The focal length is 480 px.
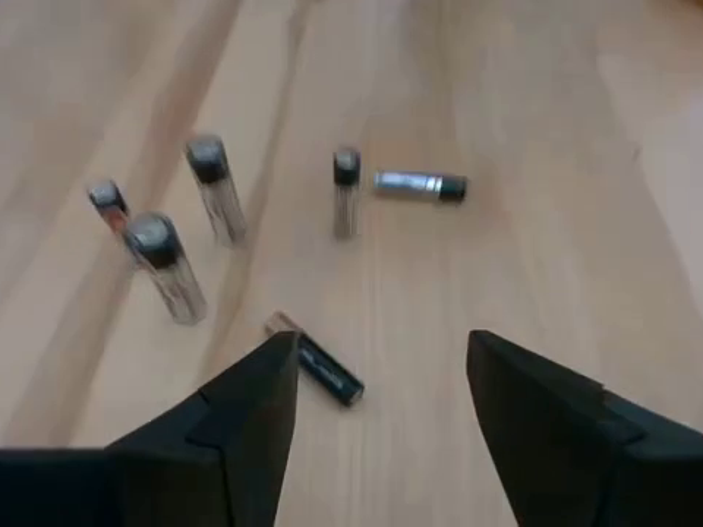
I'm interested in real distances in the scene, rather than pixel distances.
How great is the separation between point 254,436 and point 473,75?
0.910 ft

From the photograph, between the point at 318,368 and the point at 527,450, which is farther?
the point at 318,368

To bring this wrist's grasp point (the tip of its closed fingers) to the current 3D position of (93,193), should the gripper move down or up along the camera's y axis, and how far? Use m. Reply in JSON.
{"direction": "up", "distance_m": 0.044}

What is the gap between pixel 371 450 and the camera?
0.158m

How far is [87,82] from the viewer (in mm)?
274

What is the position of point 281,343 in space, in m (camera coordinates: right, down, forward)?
(-0.014, 0.016, 0.097)

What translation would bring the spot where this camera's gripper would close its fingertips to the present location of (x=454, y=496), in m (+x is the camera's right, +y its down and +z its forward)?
(0.025, 0.055, 0.042)

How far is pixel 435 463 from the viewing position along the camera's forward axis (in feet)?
0.514

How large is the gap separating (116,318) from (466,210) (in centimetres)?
15.9

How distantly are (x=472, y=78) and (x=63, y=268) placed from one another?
24.4 centimetres

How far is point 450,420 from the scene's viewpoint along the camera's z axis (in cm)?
16.5

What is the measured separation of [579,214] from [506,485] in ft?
0.563

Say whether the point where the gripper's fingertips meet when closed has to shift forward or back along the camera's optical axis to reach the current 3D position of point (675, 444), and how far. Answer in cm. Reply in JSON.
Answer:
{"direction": "back", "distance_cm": 4.9}

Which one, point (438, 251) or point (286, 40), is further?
point (286, 40)

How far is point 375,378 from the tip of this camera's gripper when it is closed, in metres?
0.068

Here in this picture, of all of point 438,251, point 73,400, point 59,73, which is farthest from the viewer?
point 59,73

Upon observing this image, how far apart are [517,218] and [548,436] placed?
0.536 ft

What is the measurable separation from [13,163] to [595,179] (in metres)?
0.292

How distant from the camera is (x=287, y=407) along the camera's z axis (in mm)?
92

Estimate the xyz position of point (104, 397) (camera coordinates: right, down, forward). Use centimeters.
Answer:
(-8.7, 4.7, 16.5)

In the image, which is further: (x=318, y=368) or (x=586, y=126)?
(x=586, y=126)

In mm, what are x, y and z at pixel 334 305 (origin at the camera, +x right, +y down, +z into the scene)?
(-7, 17, 191)

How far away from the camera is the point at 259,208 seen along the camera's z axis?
220 mm

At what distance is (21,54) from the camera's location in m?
0.289

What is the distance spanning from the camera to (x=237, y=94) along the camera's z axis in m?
0.271

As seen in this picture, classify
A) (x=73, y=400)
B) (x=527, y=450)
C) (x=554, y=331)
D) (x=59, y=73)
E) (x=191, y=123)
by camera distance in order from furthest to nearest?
1. (x=59, y=73)
2. (x=191, y=123)
3. (x=554, y=331)
4. (x=73, y=400)
5. (x=527, y=450)

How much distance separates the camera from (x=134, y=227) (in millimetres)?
148
